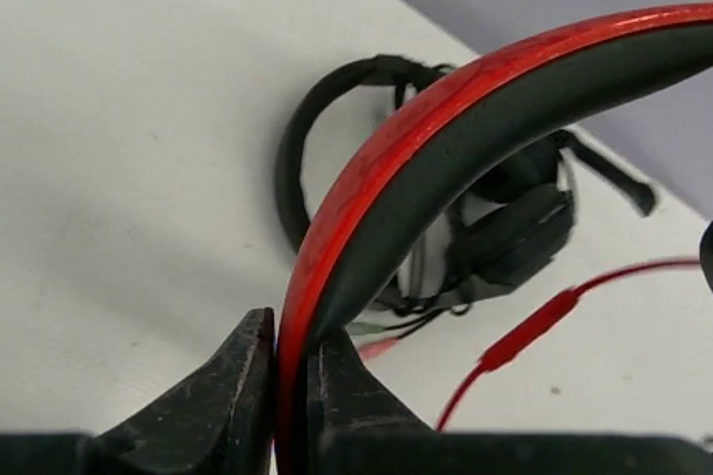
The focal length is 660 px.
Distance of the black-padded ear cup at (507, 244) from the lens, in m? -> Depth: 0.384 m.
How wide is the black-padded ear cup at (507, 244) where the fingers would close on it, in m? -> Maybe 0.043 m.
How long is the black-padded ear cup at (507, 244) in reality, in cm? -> Approximately 7.3 cm.
